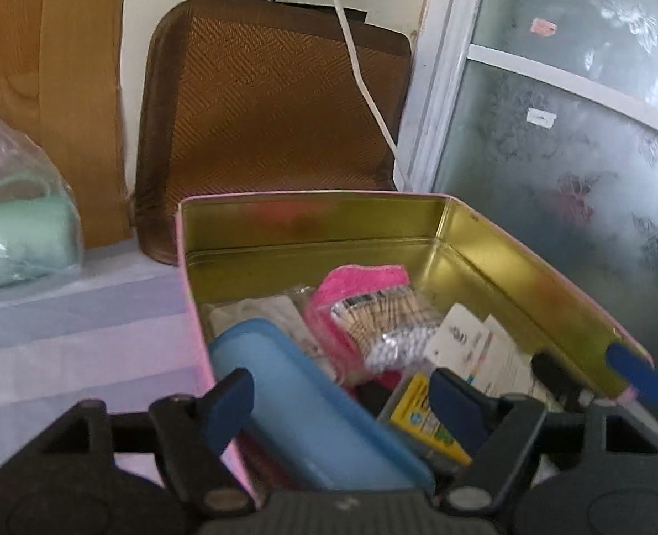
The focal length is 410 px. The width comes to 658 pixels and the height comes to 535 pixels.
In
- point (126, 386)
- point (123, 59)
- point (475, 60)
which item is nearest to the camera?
point (126, 386)

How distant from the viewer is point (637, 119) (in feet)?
1.06

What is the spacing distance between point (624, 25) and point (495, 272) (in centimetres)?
32.6

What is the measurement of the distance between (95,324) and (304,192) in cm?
22.2

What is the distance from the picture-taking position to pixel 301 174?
1.745 feet

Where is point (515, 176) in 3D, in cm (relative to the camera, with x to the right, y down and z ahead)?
(23.5, -11.7, 47.6)

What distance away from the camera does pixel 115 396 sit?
23.4 centimetres

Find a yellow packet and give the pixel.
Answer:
(424, 418)

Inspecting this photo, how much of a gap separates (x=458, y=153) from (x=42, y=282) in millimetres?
533

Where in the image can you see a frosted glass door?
(612, 121)

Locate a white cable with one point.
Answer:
(351, 44)

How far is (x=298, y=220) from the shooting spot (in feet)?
1.32

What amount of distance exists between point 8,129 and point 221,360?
0.960 ft

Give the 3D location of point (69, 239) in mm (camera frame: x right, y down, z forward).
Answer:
(-233, -26, 316)

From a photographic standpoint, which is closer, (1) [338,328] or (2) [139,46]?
(1) [338,328]

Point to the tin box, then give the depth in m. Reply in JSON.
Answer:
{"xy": [530, 260], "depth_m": 0.357}

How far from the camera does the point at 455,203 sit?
447mm

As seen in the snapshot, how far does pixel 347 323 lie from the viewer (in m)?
0.29

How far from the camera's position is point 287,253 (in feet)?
1.35

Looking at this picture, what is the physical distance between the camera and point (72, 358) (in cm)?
25.2

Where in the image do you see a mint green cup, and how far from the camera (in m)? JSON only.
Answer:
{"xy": [17, 237], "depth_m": 0.287}

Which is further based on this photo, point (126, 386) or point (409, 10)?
point (409, 10)
